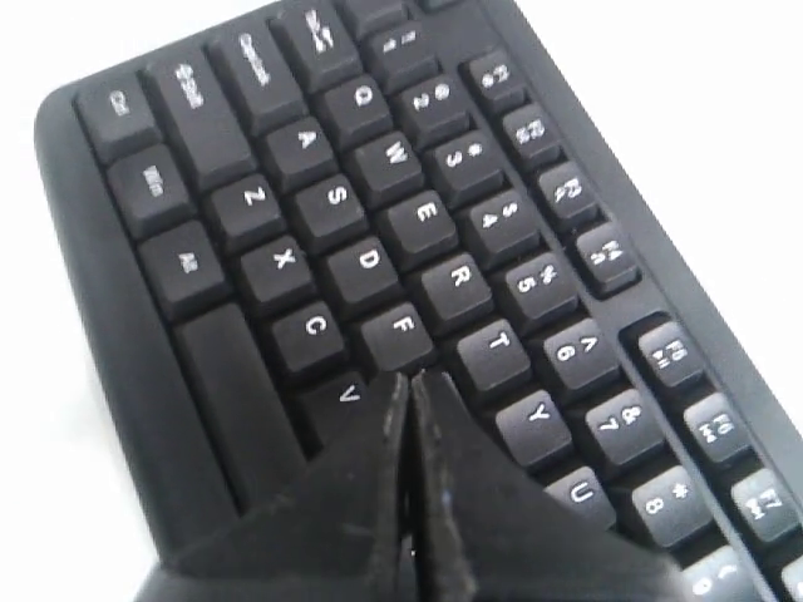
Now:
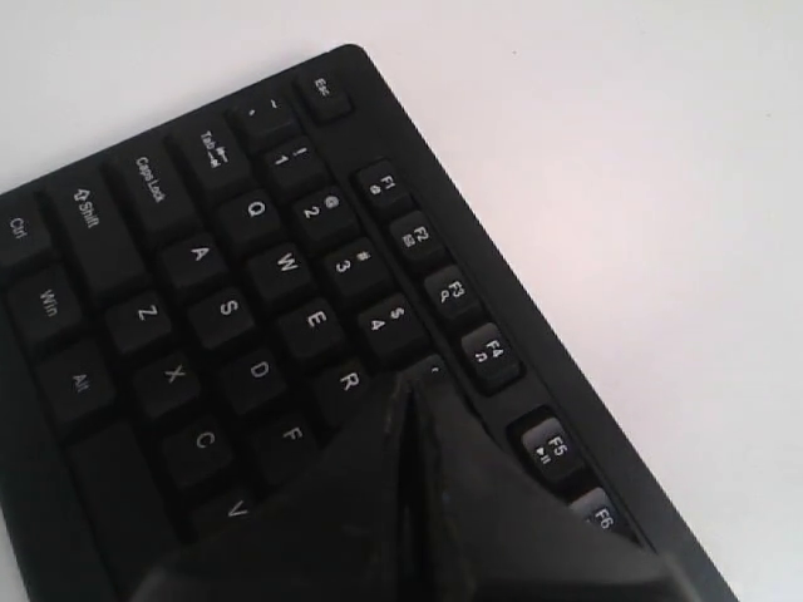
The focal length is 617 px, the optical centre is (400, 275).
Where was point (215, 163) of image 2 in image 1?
[320, 46]
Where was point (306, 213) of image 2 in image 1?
[415, 103]
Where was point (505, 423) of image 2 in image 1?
[618, 327]
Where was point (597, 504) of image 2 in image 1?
[716, 410]
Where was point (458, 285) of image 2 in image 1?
[575, 183]
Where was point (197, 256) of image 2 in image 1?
[304, 142]
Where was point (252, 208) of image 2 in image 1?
[359, 95]
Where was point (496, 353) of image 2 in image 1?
[613, 254]
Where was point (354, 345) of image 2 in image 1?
[465, 240]
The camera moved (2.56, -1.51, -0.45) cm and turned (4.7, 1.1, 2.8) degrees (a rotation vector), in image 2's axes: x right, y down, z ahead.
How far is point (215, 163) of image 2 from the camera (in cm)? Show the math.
In image 1: (320, 46)
Lens distortion: small
With the camera's turn undone = (320, 46) rotated by (-4.7, -1.1, -2.8) degrees = (301, 106)
Disparity in x = 301 - 215 = 86 px
Pixels from centre = 301 - 400 = -99 px
Depth = (focal length · move right - pixels from centre · move ahead) / disparity = (617 · 2.56 - (-99) · (-0.45)) / 86 = (1579.52 - 44.55) / 86 = 1534.97 / 86 = 17.8 cm
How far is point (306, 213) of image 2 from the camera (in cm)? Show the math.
In image 1: (415, 103)
Lens distortion: small
With the camera's turn undone = (415, 103) rotated by (-4.7, -1.1, -2.8) degrees = (396, 156)
Disparity in x = 396 - 306 = 90 px
Pixels from centre = 396 - 400 = -4 px
Depth = (focal length · move right - pixels from centre · move ahead) / disparity = (617 · 2.56 - (-4) · (-0.45)) / 90 = (1579.52 - 1.8) / 90 = 1577.72 / 90 = 17.5 cm
